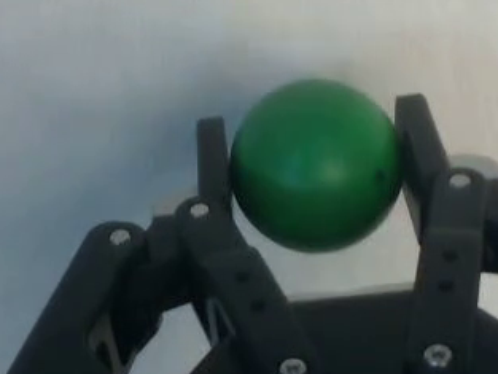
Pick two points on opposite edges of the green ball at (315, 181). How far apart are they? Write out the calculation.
True span ≈ 3.6 cm
Edge pixels: (315, 80), (315, 250)
Apparent span = 250 - 80 = 170 px
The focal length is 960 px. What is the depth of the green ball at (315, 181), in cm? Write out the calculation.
Depth = focal length · true span / apparent span = 960 · 3.6 / 170 = 20.3 cm
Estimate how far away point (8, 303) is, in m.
0.335
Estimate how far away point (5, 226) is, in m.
0.317
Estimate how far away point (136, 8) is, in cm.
27.5
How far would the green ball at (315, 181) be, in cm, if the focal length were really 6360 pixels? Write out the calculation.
Depth = focal length · true span / apparent span = 6360 · 3.6 / 170 = 134.7 cm
